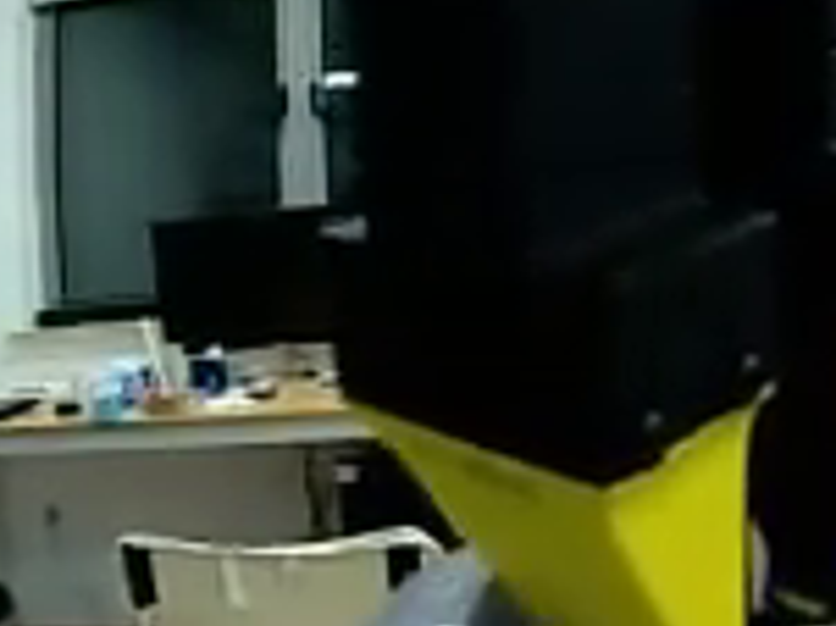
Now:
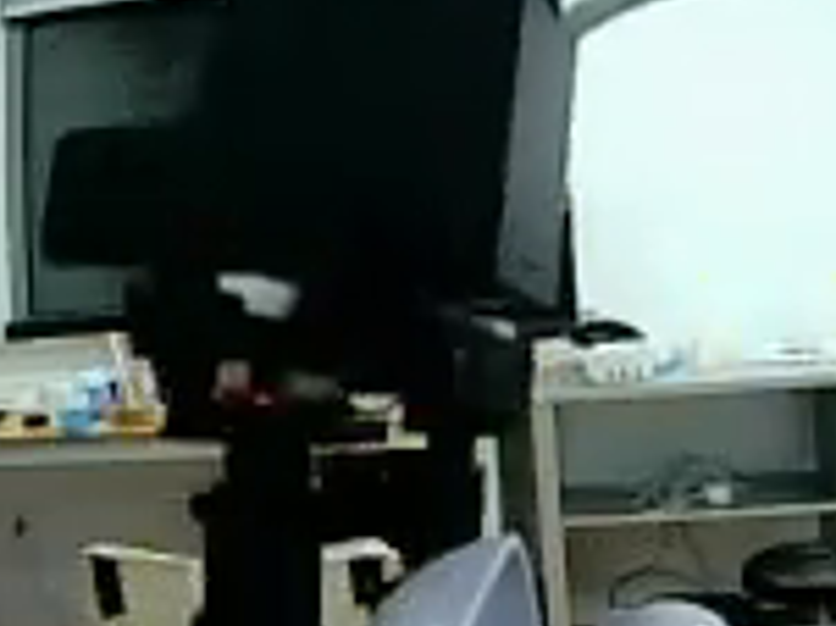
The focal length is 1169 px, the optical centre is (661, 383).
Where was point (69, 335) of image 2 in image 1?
[101, 321]
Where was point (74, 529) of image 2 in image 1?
[107, 517]
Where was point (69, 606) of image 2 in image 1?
[101, 595]
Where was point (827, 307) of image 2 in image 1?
out of view
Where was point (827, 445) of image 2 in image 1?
out of view
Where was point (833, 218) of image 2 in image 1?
out of view
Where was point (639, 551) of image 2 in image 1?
hidden
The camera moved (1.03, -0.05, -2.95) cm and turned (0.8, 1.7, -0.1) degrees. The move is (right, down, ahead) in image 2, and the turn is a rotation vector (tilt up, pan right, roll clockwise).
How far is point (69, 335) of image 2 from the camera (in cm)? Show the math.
In image 1: (101, 321)
Lens distortion: too large to triangulate
Depth ≈ 289.7 cm
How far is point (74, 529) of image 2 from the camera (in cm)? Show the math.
In image 1: (107, 517)
Lens distortion: too large to triangulate
Depth ≈ 283.1 cm
